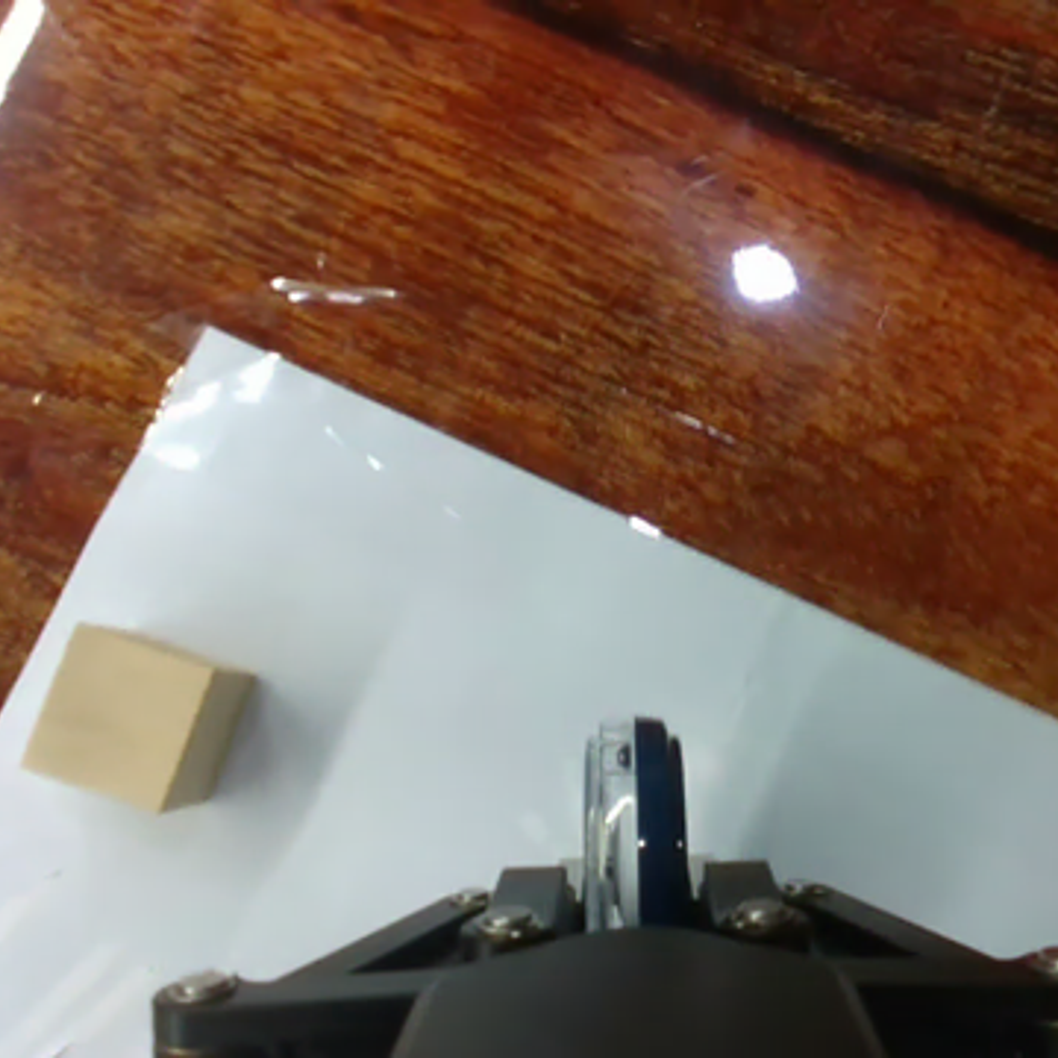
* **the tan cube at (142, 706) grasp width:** 0.038 m.
